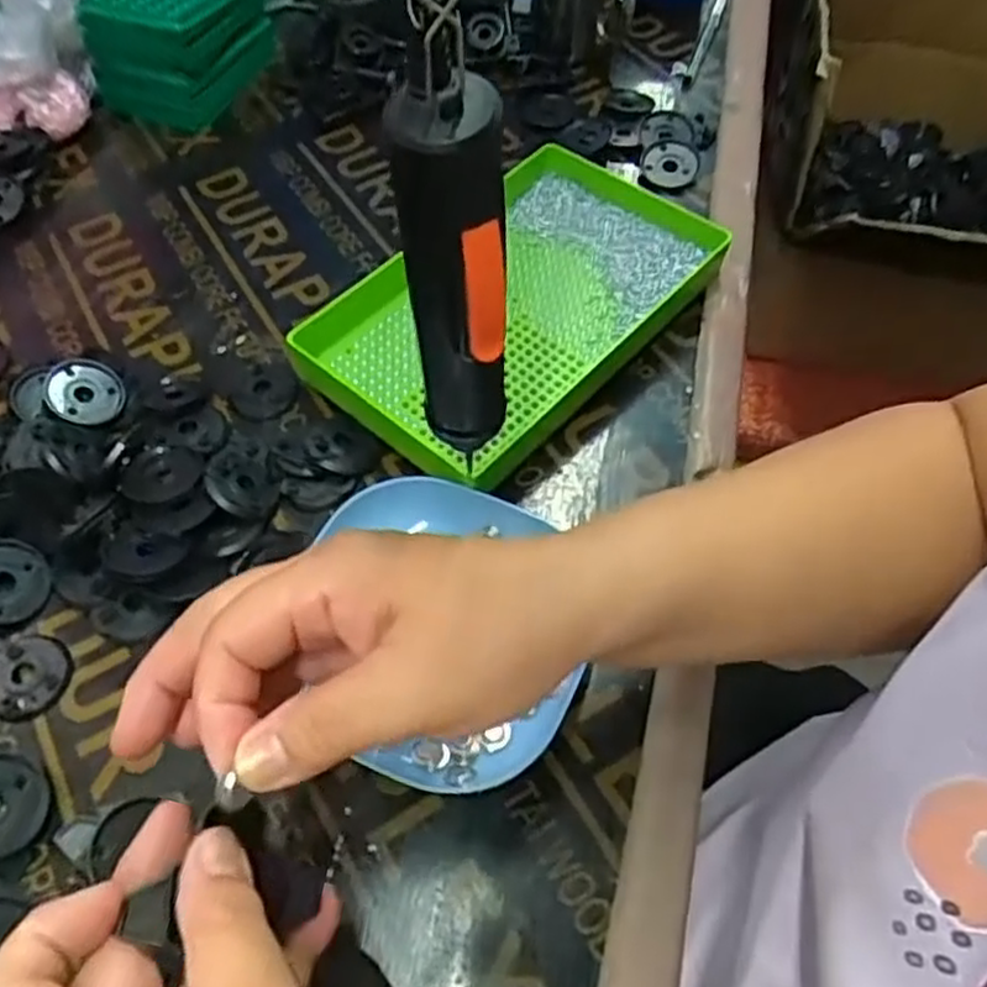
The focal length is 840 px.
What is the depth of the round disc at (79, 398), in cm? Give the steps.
Endpoints: (43, 393), (126, 393)
Actual size ≈ 4.9 cm
Apparent size = 126 - 43 = 83 px
Distance = focal length * actual size / apparent size = 840 * 4.9 / 83 = 49.6 cm
